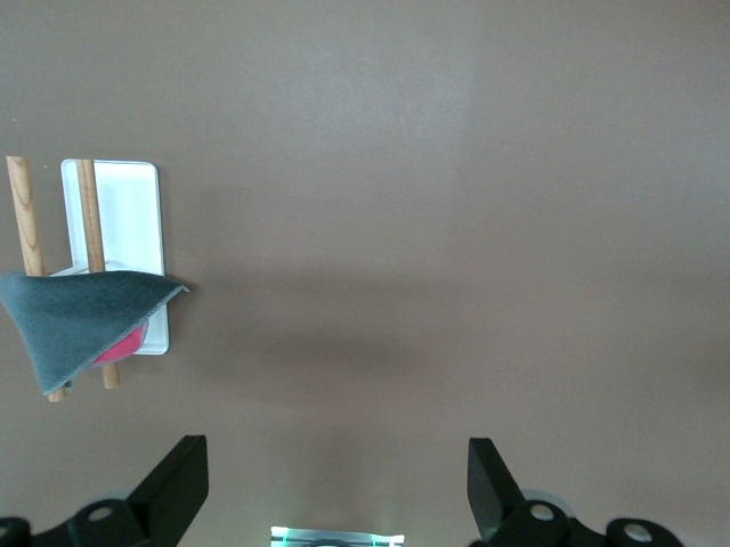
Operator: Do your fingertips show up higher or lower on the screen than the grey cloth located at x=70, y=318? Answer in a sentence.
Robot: The fingertips are lower in the photo.
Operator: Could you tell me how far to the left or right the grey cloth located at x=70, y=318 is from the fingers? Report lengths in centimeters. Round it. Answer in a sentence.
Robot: Taken left-right from the claw, the grey cloth located at x=70, y=318 is located 28 cm left.
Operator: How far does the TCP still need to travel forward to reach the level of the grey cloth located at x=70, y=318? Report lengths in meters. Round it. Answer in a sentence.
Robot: The fingertips would come level with the grey cloth located at x=70, y=318 after a forward move of 0.26 m.
